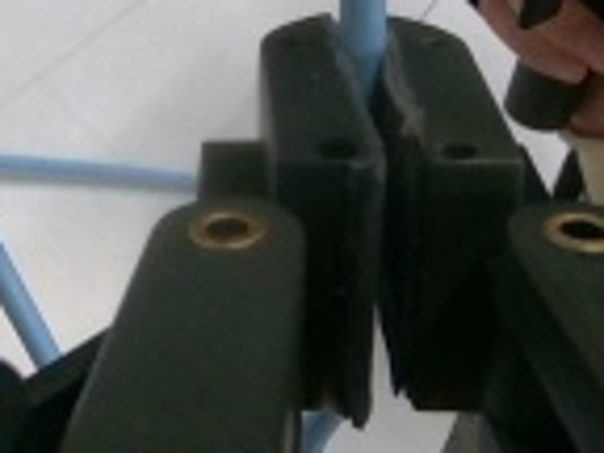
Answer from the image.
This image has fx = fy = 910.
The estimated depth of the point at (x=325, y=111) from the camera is 9.6 cm.
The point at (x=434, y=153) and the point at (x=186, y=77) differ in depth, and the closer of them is the point at (x=434, y=153).
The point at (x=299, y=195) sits 8.7 cm from the camera.
